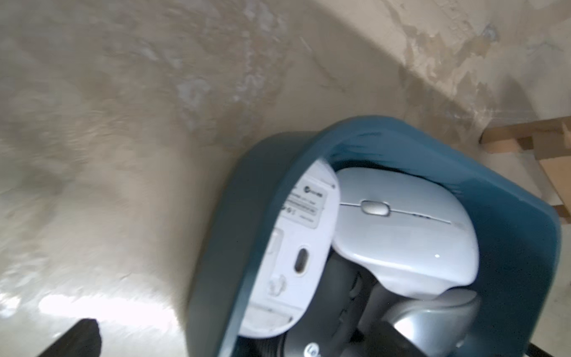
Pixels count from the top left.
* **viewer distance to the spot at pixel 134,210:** 12.4 cm
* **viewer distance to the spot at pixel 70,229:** 11.1 cm
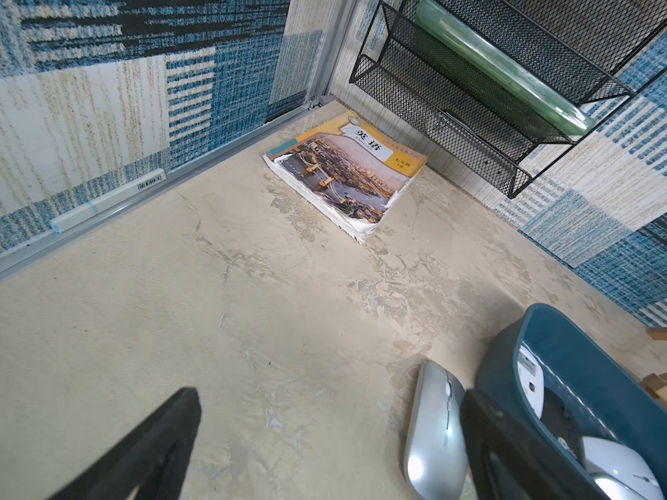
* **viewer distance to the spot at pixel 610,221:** 49.4 cm
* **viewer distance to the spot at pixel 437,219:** 46.1 cm
